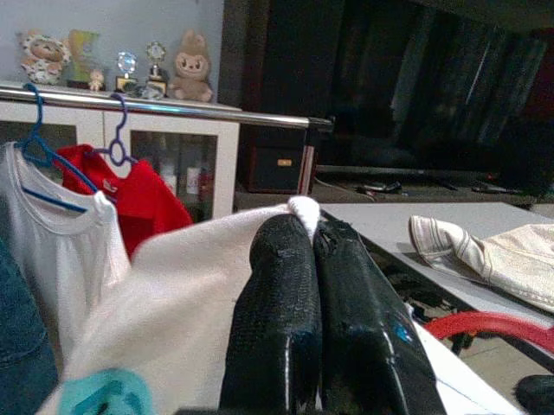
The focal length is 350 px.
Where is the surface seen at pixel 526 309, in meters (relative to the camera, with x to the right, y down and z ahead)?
(0.344, 0.140, 0.480)

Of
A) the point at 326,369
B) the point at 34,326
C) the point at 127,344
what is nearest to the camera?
the point at 326,369

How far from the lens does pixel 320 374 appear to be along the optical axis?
6.1 centimetres

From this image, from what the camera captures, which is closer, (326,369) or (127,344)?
(326,369)

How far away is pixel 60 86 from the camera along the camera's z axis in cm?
98.6

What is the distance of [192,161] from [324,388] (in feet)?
3.34

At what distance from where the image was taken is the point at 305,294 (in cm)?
6.2

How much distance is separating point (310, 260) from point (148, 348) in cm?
9.1

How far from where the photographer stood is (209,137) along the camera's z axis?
3.273 ft

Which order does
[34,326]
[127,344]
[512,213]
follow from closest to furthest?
[127,344], [34,326], [512,213]

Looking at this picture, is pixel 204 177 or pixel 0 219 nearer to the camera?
pixel 0 219

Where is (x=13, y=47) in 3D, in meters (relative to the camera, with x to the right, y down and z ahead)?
(-0.717, -0.435, 0.946)

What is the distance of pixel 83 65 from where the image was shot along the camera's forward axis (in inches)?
40.16

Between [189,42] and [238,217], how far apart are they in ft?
3.80

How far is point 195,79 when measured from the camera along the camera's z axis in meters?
1.15

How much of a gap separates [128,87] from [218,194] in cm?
43.0

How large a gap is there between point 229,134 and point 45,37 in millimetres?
564

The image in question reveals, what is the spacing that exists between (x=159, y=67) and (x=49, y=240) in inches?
30.45

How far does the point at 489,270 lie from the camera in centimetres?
50.4

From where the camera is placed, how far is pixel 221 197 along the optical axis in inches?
41.03

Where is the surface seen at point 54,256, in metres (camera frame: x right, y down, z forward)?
(-0.321, 0.070, 0.502)

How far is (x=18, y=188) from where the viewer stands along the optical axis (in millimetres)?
499

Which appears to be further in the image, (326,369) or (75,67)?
(75,67)
